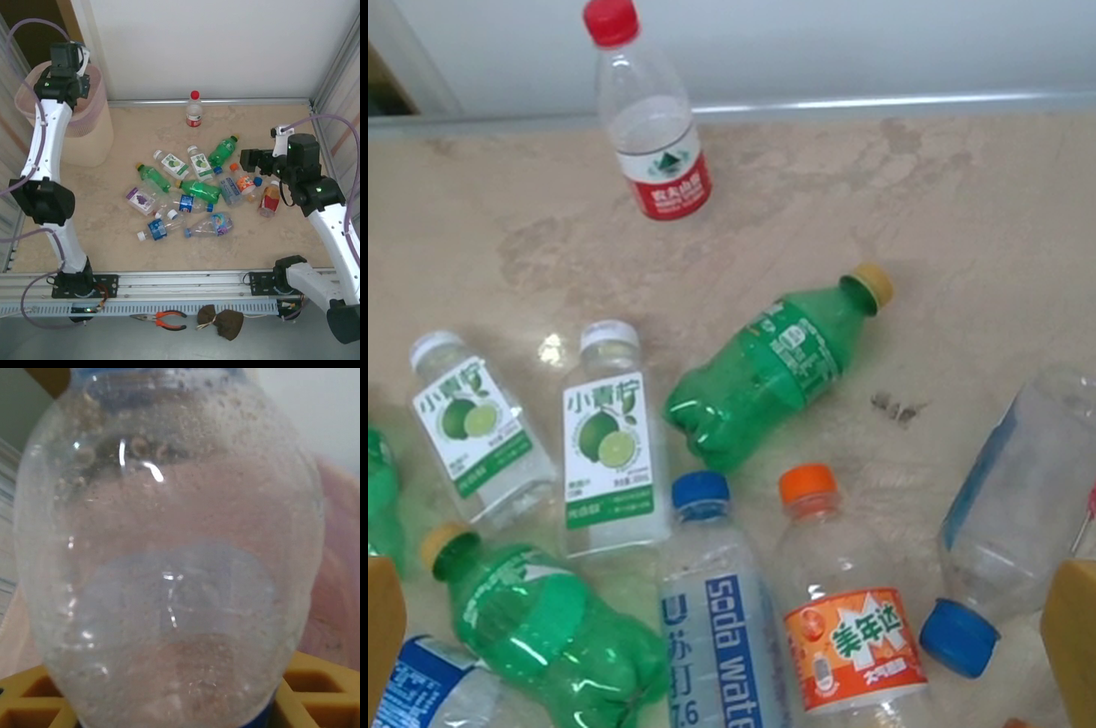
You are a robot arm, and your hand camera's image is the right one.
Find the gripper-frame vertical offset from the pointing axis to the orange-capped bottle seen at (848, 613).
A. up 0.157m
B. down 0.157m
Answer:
B
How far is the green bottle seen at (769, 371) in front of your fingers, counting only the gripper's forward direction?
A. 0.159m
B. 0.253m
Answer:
B
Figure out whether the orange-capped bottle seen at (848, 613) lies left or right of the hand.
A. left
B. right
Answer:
B
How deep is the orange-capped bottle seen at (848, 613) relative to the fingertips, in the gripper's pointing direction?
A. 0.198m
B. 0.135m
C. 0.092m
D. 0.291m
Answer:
B
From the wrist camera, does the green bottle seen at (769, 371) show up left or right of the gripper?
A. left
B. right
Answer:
B
